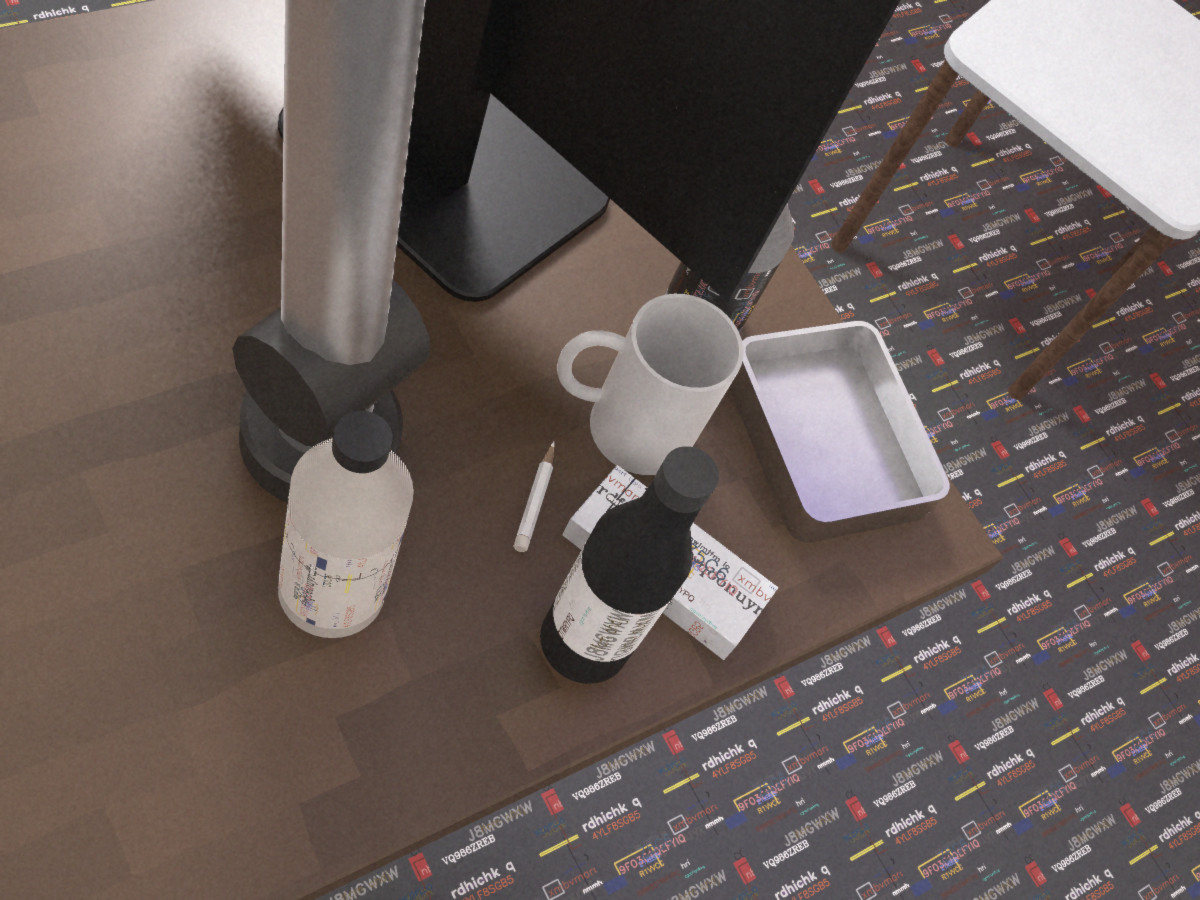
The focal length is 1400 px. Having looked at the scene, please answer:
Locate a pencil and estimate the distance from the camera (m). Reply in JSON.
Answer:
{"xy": [534, 502], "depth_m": 0.941}

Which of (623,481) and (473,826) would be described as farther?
(473,826)

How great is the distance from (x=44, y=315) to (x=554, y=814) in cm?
104.7

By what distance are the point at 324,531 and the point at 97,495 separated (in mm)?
210

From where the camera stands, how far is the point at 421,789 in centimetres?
83.7

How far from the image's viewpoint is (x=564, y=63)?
913 mm

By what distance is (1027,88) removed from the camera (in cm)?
196.6

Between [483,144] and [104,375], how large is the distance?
0.342 meters

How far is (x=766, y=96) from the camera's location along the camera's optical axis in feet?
2.667

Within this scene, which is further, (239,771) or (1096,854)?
(1096,854)

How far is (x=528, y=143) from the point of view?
109.5 cm

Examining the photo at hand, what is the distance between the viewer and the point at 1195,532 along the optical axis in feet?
7.374

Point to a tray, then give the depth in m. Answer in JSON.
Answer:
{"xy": [836, 431], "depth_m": 1.040}

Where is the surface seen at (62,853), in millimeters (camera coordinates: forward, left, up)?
(772, 296, -222)

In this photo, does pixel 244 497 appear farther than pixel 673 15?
Yes

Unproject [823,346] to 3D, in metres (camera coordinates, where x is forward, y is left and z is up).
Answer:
(1.068, -0.170, 0.079)

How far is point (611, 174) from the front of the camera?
0.946 meters

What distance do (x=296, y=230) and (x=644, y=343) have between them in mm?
313

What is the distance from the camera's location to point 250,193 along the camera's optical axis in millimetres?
1019
